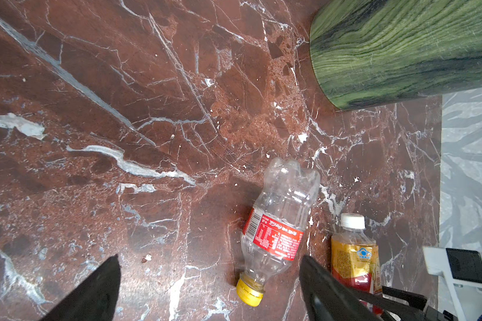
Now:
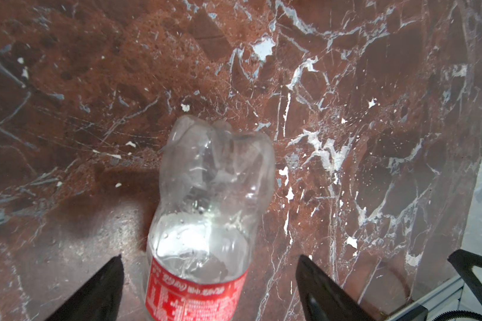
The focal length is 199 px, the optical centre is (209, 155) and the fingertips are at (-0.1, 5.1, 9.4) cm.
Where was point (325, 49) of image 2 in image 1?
[330, 144]
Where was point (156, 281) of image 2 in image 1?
[264, 226]
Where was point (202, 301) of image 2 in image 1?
[287, 236]
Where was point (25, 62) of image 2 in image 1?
[219, 123]
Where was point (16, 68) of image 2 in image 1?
[216, 124]
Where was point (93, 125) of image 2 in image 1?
[233, 153]
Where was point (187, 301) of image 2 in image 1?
[281, 235]
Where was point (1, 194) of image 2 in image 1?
[197, 173]
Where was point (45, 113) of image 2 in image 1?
[219, 144]
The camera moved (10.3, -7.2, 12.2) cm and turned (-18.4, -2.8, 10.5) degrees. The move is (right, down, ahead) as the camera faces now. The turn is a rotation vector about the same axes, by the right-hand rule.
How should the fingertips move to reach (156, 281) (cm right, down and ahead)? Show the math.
Match in image 1: (264, 226)
Lens distortion: small
With the camera's turn undone = (264, 226) rotated by (18.4, 2.8, -10.5) degrees = (277, 149)
Parallax in y = 149 − 281 = -132 px
Pixels from centre = 149 − 155 = -6 px
Depth = (focal length × move down − pixels from centre × move ahead) ÷ parallax = (199 × (-7.2) − (-6) × 12.2) ÷ (-132) = (-1432.8 − (-73.2)) ÷ (-132) = -1359.6 ÷ (-132) = 10.3 cm
Right of the camera ≈ -2.7 cm
Down from the camera ≈ 6.1 cm
Offset = (right, down, depth) − fingertips = (-2.7, 6.1, 10.3) − (-0.1, 5.1, 9.4) = (-2.6, 1.0, 0.9) cm
Between the fingers? maybe
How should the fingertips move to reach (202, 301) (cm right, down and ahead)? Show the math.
Match in image 1: (287, 236)
Lens distortion: small
With the camera's turn undone = (287, 236) rotated by (18.4, 2.8, -10.5) degrees = (300, 154)
Parallax in y = 154 − 301 = -147 px
Pixels from centre = 154 − 155 = -1 px
Depth = (focal length × move down − pixels from centre × move ahead) ÷ parallax = (199 × (-7.2) − (-1) × 12.2) ÷ (-147) = (-1432.8 − (-12.2)) ÷ (-147) = -1420.6 ÷ (-147) = 9.7 cm
Right of the camera ≈ -0.3 cm
Down from the camera ≈ 6.6 cm
Offset = (right, down, depth) − fingertips = (-0.3, 6.6, 9.7) − (-0.1, 5.1, 9.4) = (-0.2, 1.5, 0.3) cm
Between the fingers? maybe
